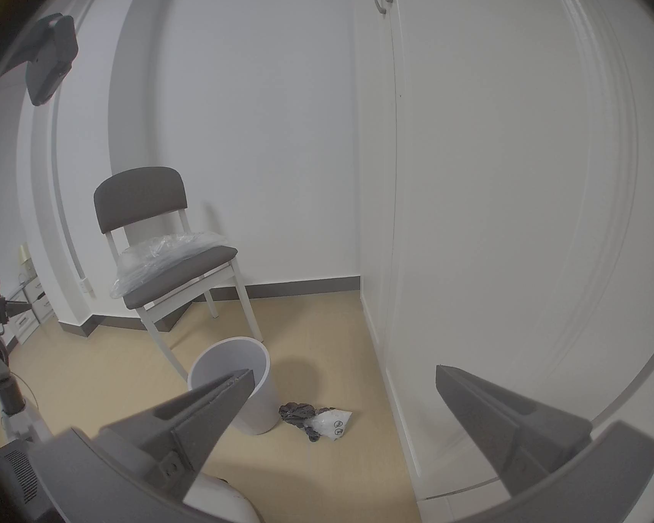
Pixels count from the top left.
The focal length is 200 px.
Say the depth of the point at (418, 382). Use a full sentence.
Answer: Looking through the camera, the point at (418, 382) is about 30.0 centimeters away.
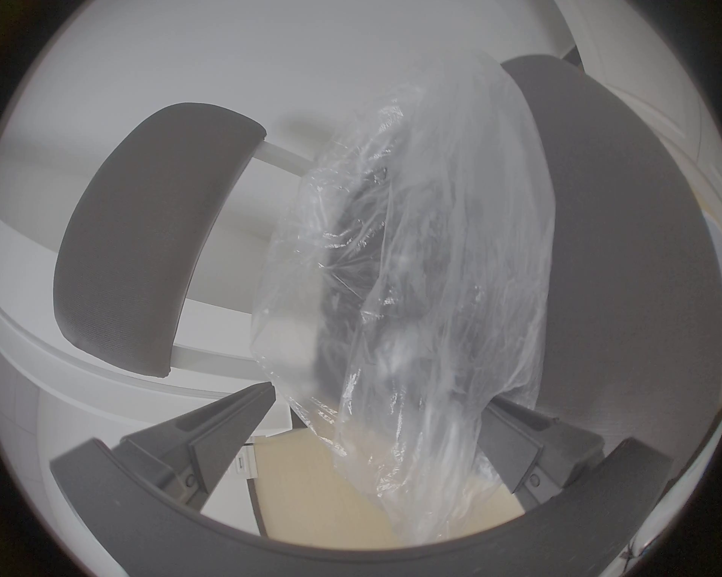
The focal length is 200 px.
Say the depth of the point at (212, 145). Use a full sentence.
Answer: Looking through the camera, the point at (212, 145) is about 18.7 centimeters away.
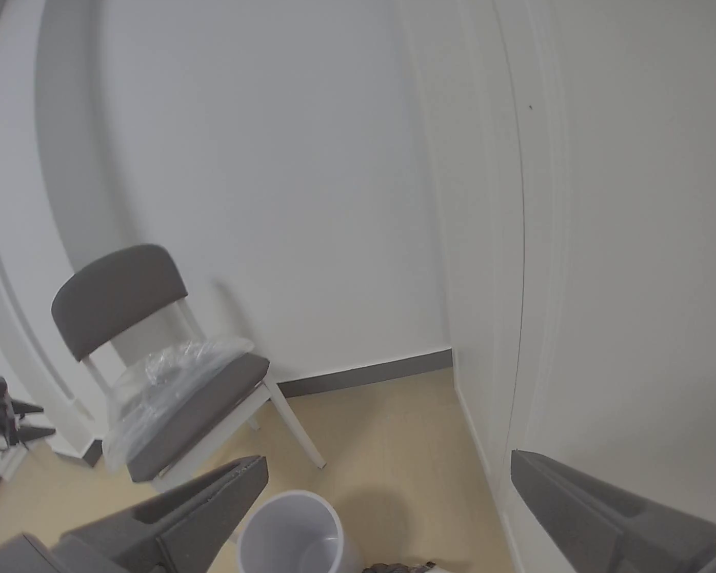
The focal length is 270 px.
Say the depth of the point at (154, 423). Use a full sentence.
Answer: Looking through the camera, the point at (154, 423) is about 42.2 centimeters away.
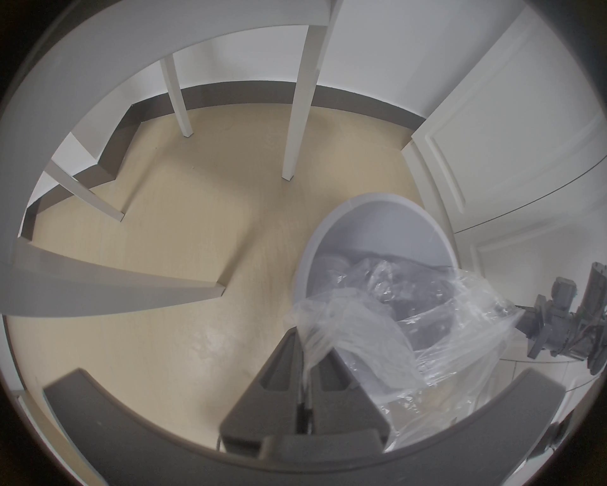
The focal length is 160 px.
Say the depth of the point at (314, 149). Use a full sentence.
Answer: Looking through the camera, the point at (314, 149) is about 47.6 centimeters away.
